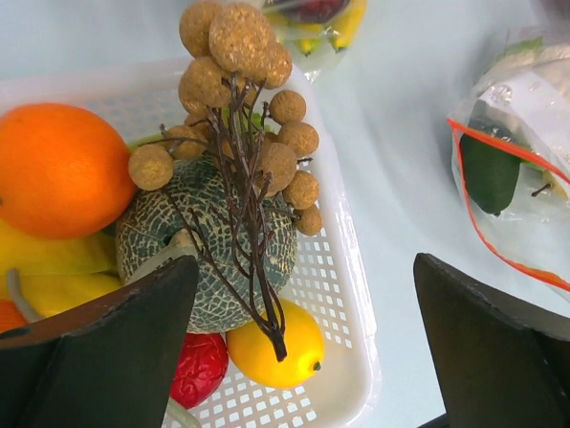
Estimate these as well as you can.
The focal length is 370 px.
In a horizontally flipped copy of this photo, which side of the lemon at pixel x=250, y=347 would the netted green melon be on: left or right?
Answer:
right
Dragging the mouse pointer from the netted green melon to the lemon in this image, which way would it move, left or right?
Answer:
right
